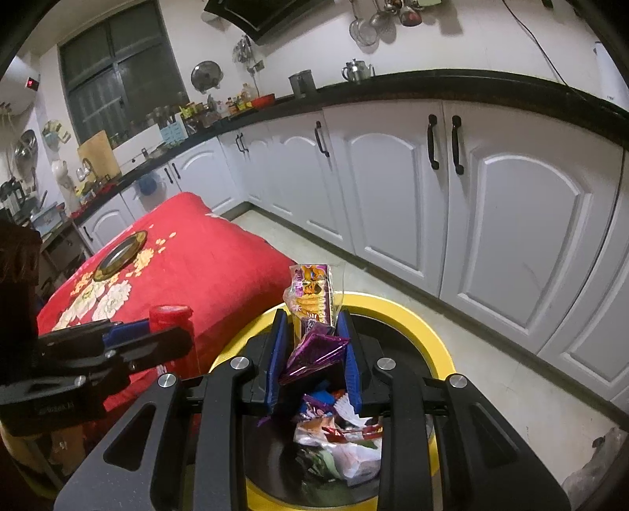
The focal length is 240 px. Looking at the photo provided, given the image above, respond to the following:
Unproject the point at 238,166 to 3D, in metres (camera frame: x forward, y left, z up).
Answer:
(1.520, 0.507, 0.629)

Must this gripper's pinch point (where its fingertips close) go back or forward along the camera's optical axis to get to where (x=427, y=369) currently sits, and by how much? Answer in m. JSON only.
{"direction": "forward", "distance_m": 0.081}

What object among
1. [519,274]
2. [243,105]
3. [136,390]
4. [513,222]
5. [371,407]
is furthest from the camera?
[243,105]

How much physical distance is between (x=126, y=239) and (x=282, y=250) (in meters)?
0.88

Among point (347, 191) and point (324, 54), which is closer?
point (347, 191)

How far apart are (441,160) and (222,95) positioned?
218.5 centimetres

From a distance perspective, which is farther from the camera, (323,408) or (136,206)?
(136,206)

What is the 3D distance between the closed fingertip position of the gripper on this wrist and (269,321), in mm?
184

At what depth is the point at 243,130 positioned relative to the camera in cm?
115.9

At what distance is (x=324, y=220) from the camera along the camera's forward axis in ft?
3.42

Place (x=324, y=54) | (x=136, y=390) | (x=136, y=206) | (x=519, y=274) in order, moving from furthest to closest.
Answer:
1. (x=136, y=206)
2. (x=324, y=54)
3. (x=519, y=274)
4. (x=136, y=390)

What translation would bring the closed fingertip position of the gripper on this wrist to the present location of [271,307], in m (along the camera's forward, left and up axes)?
(0.178, 0.054, -0.028)

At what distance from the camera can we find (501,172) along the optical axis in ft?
1.10

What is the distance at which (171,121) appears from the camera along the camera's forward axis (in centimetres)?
165.5

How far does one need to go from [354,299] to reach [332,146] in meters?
0.58

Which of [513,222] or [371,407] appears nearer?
[371,407]

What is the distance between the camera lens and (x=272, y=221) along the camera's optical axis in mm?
1627

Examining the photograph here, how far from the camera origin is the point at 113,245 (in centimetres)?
57.7

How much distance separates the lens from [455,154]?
0.39 metres

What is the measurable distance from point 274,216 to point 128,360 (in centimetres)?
162.6

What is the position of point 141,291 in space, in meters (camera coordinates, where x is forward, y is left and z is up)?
(0.330, 0.289, -0.056)

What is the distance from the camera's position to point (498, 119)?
278 mm

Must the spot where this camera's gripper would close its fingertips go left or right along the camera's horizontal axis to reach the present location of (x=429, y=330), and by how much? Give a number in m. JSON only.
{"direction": "right", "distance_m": 0.119}

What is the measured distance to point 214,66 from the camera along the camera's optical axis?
1573mm

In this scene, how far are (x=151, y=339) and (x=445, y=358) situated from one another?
0.774 feet

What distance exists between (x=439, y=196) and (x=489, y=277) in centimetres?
24.4

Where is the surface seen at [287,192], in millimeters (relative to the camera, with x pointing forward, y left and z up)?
(1167, 123, 325)
